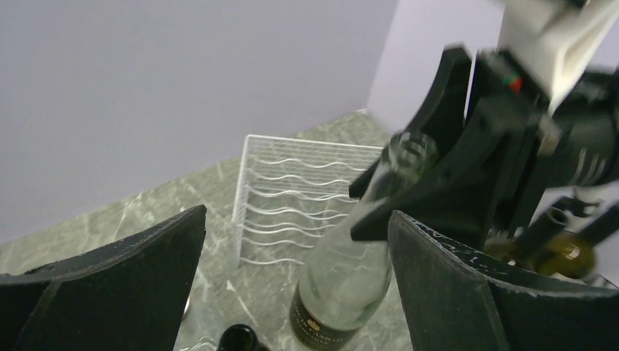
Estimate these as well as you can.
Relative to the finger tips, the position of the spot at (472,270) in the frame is lower.
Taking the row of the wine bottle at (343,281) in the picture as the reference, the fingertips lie above it.
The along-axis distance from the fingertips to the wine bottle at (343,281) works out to 0.016 m.
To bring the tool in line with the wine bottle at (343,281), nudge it right.
